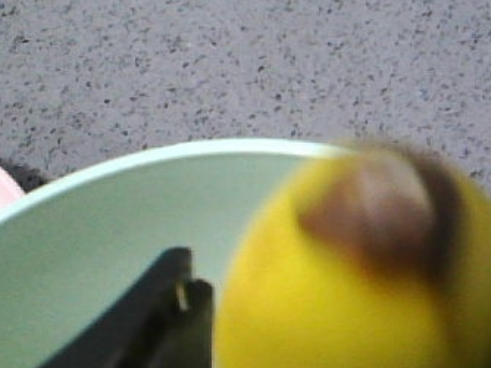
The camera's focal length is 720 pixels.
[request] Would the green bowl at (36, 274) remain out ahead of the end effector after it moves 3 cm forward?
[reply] yes
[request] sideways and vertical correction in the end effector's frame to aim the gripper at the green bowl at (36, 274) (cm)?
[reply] 7.4 to the left and 3.3 down
